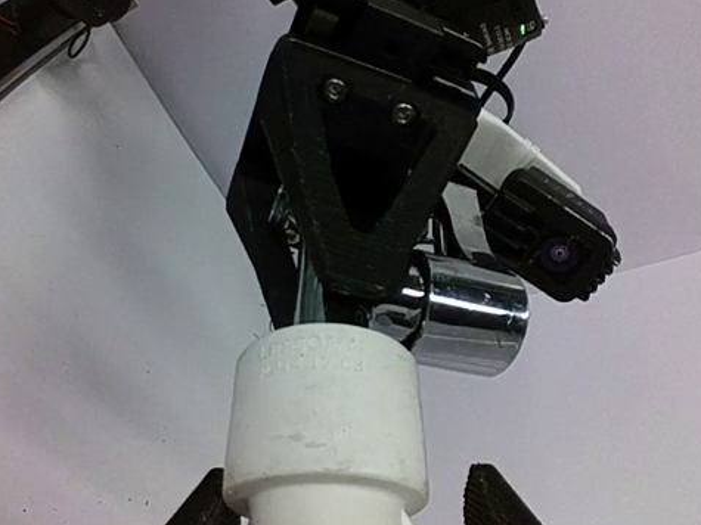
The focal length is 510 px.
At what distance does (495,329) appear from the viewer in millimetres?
119

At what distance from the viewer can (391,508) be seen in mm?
75

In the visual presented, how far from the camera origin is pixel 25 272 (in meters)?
0.424

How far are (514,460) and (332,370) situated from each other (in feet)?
2.520

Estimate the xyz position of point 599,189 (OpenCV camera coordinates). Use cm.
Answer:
(41.4, -11.7, 76.8)

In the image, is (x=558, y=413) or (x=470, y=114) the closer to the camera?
(x=470, y=114)

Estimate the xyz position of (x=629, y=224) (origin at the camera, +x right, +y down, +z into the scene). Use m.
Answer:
(0.495, -0.062, 0.810)

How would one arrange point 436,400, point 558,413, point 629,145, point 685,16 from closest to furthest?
point 685,16 → point 629,145 → point 558,413 → point 436,400

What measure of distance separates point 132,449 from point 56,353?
13.9cm

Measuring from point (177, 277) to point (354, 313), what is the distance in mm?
590

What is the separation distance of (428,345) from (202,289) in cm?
62.4

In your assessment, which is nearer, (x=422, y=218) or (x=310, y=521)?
(x=310, y=521)

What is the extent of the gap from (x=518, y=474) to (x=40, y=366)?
0.675 meters

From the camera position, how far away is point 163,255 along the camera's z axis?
630mm

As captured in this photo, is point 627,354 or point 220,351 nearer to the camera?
point 220,351

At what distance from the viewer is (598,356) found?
801 mm

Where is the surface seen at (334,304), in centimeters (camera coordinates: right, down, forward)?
(-0.3, 0.9, 10.8)

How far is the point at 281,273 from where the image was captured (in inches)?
5.29

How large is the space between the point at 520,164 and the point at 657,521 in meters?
0.676

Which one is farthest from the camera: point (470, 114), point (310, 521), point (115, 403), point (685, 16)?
point (685, 16)

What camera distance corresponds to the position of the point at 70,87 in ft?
1.697

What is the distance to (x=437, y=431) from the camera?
2.745ft

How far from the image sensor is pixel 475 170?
7.26 inches
